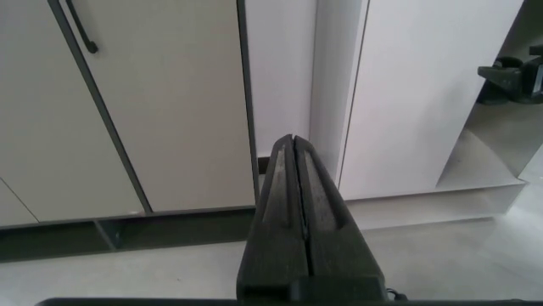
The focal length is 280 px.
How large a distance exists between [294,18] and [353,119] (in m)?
0.307

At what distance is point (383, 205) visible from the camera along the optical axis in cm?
77.1

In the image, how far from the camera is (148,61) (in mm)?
442

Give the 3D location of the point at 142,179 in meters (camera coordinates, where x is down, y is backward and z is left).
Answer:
(0.048, -0.571, 0.261)

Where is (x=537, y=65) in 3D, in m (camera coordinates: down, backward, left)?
(-0.128, -0.386, -0.376)

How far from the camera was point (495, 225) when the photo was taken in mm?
748

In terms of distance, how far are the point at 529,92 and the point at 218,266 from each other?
0.676 meters

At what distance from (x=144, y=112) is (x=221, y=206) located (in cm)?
26.9

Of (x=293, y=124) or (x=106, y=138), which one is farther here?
(x=293, y=124)

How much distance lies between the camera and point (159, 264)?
26.85 inches

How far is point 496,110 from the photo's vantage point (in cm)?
73.6

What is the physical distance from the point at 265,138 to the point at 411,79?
1.466 feet

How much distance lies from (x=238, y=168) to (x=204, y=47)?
24.8 centimetres

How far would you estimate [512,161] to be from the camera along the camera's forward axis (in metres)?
0.694

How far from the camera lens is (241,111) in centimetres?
50.2

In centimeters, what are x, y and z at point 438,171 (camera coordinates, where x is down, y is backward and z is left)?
(3.5, -64.2, -39.3)

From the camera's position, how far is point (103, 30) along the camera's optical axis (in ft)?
1.365

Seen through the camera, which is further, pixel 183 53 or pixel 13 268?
pixel 13 268

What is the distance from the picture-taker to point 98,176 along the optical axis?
0.557 meters

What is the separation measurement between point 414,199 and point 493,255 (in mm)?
217

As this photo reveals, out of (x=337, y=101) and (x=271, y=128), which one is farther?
(x=271, y=128)
